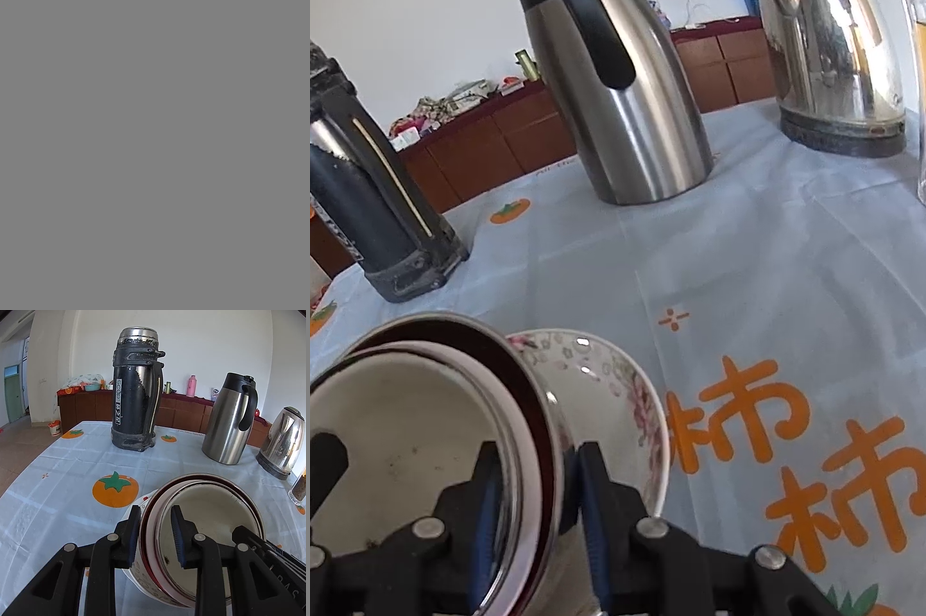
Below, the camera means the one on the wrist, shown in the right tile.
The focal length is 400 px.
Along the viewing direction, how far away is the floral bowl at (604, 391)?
Roughly 181mm.

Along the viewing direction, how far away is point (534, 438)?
Roughly 100mm.

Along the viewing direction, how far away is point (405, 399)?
Roughly 126mm.

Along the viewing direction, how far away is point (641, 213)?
Roughly 348mm.

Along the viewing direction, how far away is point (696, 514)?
Roughly 155mm.

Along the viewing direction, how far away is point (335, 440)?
Roughly 115mm.

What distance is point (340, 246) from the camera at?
Roughly 2012mm.

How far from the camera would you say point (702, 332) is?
Roughly 230mm.

